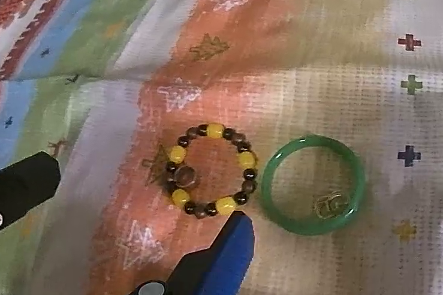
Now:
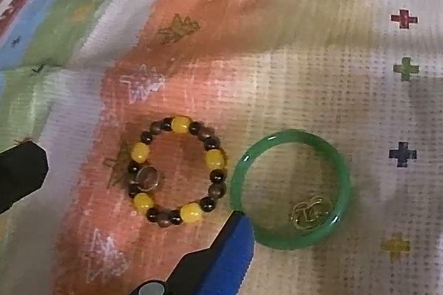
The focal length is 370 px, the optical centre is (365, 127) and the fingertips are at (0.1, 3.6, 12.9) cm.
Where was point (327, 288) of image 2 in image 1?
[344, 267]
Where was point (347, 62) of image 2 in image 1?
[362, 78]
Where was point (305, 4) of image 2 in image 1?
[322, 29]
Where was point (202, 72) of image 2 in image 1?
[235, 85]
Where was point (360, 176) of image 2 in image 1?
[373, 173]
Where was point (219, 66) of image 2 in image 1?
[250, 81]
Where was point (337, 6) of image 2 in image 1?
[350, 31]
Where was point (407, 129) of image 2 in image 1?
[413, 134]
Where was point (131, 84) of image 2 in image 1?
[169, 95]
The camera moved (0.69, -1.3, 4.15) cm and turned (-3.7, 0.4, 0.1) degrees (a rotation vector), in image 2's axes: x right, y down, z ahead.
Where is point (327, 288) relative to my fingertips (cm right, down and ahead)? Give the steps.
Match in image 1: (344, 267)
Lens distortion: large, but it has little effect on this depth
Without the rotation = (344, 267) rotated by (3.7, -0.4, -0.1) degrees = (342, 240)
Shift in y = 240 − 288 = -48 px
Pixels from centre = 240 − 127 = 113 px
Depth = (focal length × move down − pixels from centre × move ahead) / shift = (370 × (-1.3) − 113 × 4.15) / (-48) = (-481 − 468.95) / (-48) = -949.95 / (-48) = 19.8 cm
Right of the camera ≈ -2.2 cm
Down from the camera ≈ 9.2 cm
Offset = (right, down, depth) − fingertips = (-2.2, 9.2, 19.8) − (0.1, 3.6, 12.9) = (-2.3, 5.6, 6.9) cm
Is that point where the fingertips would close? no
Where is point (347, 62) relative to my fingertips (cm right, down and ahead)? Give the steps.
Match in image 1: (362, 78)
Lens distortion: small
Without the rotation = (362, 78) rotated by (3.7, -0.4, -0.1) degrees = (359, 53)
Shift in x = 359 − 347 = 12 px
Pixels from centre = 359 − 365 = -6 px
Depth = (focal length × move right − pixels from centre × move ahead) / shift = (370 × 0.69 − (-6) × 4.15) / 12 = (255.3 − (-24.9)) / 12 = 280.2 / 12 = 23.3 cm
Right of the camera = (x − centre x) × depth / focal length = (347 − 365) × 23.3 / 370 = -1.1 cm
Down from the camera = (y − centre y) × depth / focal length = (62 − 127) × 23.3 / 370 = -4.1 cm
Offset = (right, down, depth) − fingertips = (-1.1, -4.1, 23.3) − (0.1, 3.6, 12.9) = (-1.2, -7.7, 10.4) cm
Is that point where the fingertips would close? no
